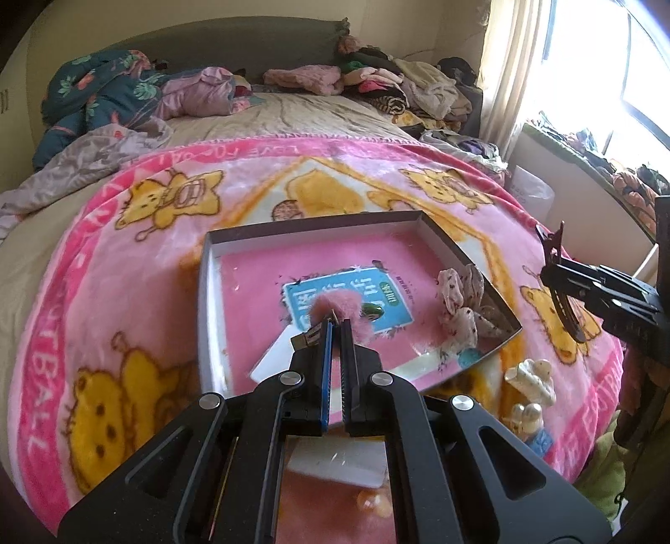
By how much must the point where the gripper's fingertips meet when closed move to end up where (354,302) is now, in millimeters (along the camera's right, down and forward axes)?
(11, -16, 7)

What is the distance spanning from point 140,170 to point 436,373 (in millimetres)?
613

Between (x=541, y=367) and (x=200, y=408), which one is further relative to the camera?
(x=541, y=367)

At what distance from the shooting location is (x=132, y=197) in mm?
363

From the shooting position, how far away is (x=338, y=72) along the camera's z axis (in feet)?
4.397

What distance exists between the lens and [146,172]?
403 mm

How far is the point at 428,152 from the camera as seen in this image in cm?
67.1

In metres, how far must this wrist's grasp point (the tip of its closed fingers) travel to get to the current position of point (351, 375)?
0.051

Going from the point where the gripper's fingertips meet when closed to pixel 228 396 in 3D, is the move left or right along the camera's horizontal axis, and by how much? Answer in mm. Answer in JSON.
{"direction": "left", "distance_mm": 87}

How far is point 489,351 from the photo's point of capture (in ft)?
0.784

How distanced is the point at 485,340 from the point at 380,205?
10.90 inches

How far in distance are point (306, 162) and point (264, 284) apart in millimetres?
345

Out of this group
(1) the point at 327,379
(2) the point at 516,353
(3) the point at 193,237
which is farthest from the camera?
(3) the point at 193,237

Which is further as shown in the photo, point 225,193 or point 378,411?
point 225,193

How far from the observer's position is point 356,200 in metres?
0.431

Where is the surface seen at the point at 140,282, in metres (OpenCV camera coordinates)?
(-0.230, 0.018, 0.244)

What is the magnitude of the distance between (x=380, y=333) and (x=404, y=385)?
176 millimetres

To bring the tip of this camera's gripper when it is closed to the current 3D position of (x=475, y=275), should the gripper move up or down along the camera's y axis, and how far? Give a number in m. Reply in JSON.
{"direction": "up", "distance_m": 0.025}

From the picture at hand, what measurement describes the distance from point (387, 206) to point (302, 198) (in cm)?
14.5

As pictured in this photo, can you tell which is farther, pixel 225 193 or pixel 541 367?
pixel 225 193

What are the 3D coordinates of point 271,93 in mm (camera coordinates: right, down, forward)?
(-384, -1069, 1291)

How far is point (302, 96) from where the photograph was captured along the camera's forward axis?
1253 mm

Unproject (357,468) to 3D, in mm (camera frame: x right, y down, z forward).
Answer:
(16, 143, 142)

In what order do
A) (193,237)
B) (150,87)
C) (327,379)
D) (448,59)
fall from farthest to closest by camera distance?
(448,59)
(150,87)
(193,237)
(327,379)

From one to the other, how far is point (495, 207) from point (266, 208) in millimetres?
491

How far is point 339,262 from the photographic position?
0.314m

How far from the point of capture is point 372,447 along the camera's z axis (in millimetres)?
157
